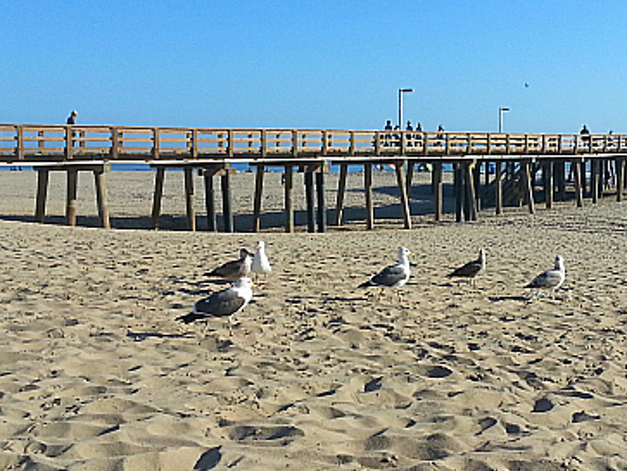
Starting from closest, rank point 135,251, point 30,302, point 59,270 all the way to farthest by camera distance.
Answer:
point 30,302
point 59,270
point 135,251

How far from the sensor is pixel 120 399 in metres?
5.80

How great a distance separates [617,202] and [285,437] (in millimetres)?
34672

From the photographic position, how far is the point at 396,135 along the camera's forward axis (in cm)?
2792

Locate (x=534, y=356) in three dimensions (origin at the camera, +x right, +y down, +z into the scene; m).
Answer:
(1.95, 1.07, 7.11)

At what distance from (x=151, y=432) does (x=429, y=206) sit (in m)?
38.0

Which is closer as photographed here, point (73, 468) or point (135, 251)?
point (73, 468)

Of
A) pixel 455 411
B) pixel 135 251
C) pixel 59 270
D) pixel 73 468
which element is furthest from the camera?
pixel 135 251

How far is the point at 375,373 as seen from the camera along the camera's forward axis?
21.5ft

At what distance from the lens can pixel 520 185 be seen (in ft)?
128

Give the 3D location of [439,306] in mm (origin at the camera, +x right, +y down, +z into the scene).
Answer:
(1443, 809, 9312)

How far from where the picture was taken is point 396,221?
3143 centimetres

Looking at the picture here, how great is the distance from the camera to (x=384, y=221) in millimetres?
31538

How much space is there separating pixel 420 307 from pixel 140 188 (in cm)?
4687

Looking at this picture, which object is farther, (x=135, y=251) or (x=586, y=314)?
(x=135, y=251)

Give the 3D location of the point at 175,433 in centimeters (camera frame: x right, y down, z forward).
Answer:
(-83, 121, 518)

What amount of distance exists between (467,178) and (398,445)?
81.1 ft

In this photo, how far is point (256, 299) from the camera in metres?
9.45

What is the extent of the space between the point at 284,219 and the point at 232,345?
26724mm

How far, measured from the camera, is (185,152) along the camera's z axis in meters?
23.0

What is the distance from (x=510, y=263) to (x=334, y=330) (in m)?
6.28

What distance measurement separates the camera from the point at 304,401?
5847mm

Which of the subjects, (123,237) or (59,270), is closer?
(59,270)
